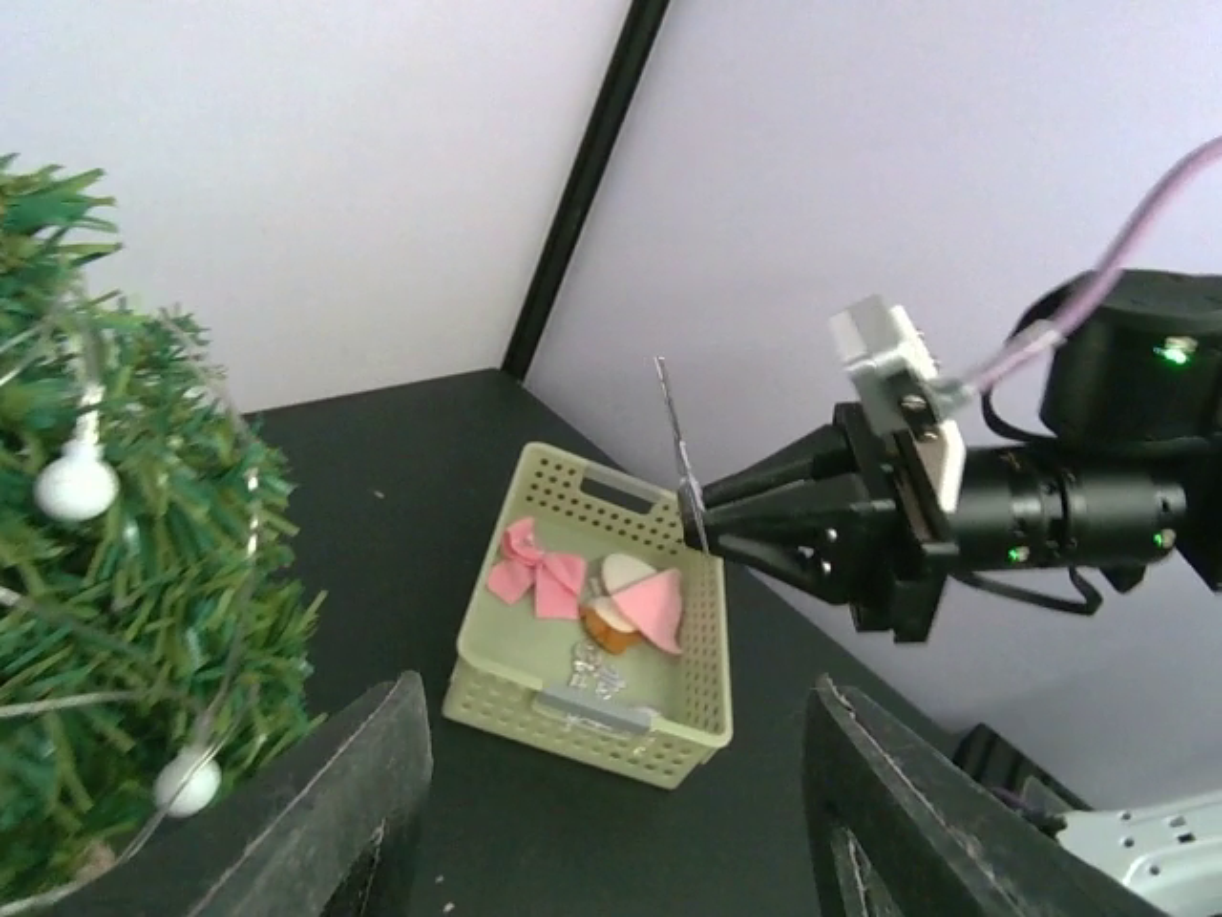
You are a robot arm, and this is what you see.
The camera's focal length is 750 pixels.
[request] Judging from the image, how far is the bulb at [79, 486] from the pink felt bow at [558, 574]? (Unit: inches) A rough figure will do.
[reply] 22 in
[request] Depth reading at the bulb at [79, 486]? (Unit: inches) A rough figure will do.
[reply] 7 in
